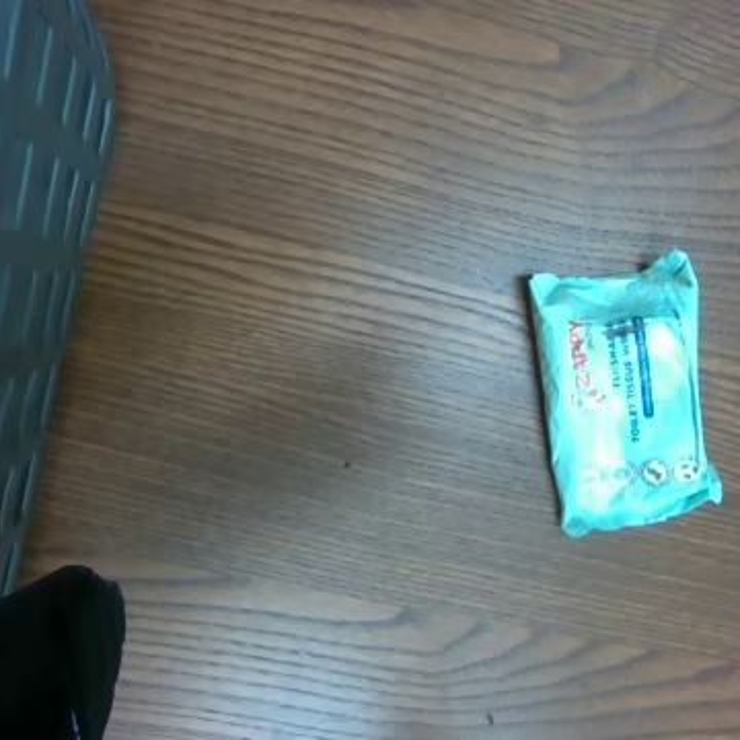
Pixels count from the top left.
[INFO] estimated width of the teal packet near (617, 321): 70 mm
[INFO] length of the teal packet near (617, 321): 120 mm
